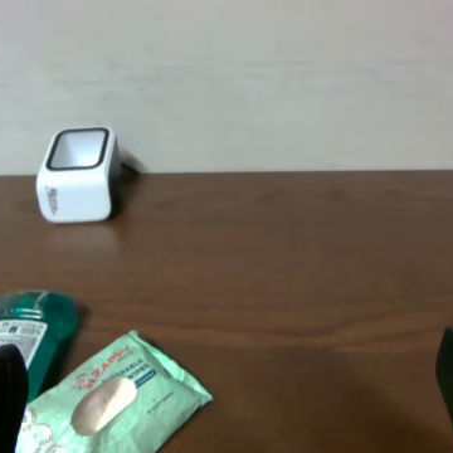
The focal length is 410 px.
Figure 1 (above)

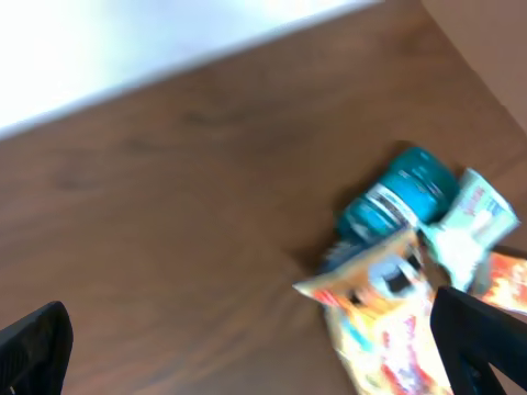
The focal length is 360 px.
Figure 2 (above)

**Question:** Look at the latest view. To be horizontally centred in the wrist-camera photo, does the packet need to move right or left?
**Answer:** left

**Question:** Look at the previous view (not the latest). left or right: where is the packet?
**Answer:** left

